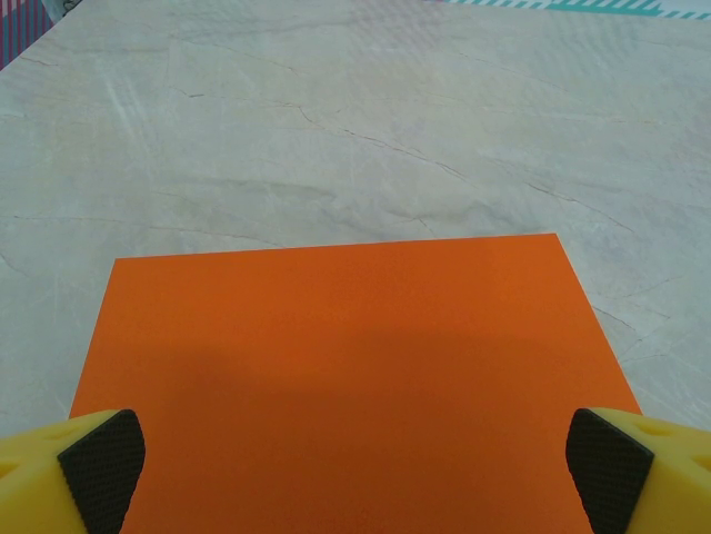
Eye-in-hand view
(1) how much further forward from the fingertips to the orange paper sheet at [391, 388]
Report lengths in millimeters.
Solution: 52 millimeters
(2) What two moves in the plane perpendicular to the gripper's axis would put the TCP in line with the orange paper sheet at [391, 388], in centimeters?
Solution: right 1.4 centimeters, down 3.3 centimeters
